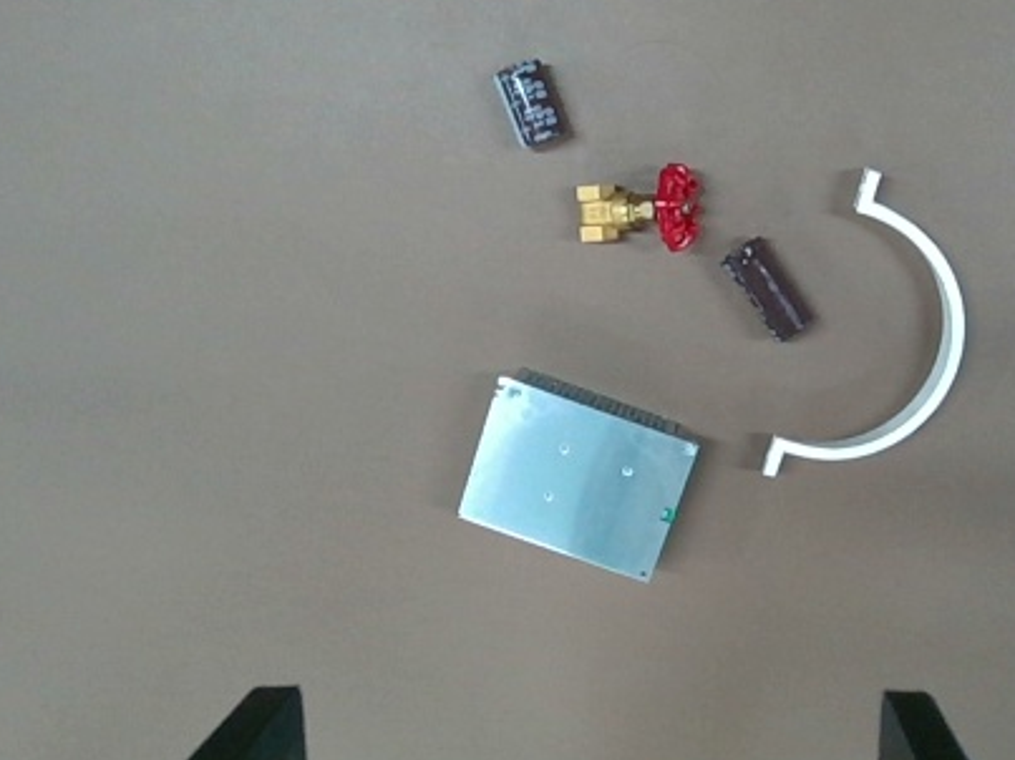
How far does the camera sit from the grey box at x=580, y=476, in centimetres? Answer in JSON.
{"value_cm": 61.2}
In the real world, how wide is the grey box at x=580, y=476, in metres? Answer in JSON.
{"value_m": 0.131}
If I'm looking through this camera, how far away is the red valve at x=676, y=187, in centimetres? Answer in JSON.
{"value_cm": 56.8}
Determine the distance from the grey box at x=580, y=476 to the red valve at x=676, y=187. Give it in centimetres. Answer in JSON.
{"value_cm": 18.8}
